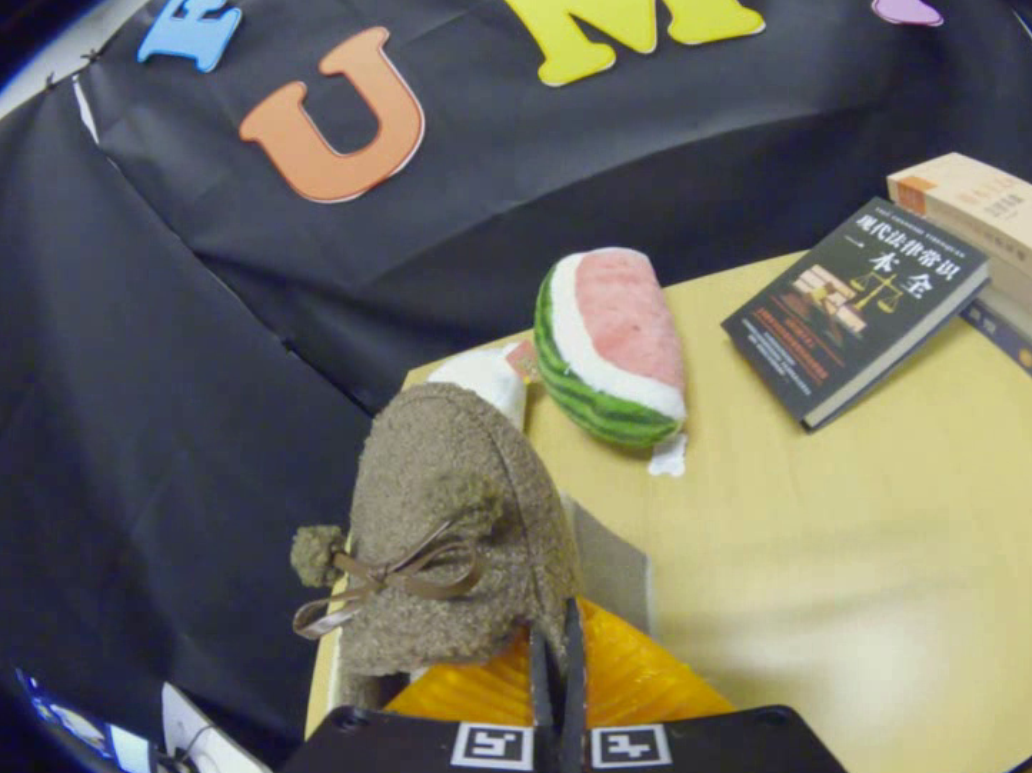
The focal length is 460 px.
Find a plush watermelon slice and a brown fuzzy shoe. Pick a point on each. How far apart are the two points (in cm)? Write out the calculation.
Plush watermelon slice: pixel (608, 342), depth ≈ 44.5 cm
Brown fuzzy shoe: pixel (436, 560), depth ≈ 12.7 cm
Offset across the image ≈ 14.3 cm
Depth offset = 44.5 - 12.7 = 31.8 cm
Distance = √(offset across the image² + depth offset²) = √(14.3² + 31.8²) = 34.9 cm
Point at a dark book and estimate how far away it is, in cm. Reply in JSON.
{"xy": [868, 296], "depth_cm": 38.7}
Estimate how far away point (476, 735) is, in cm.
6.0
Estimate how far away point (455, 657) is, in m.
0.099
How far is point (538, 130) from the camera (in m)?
0.571
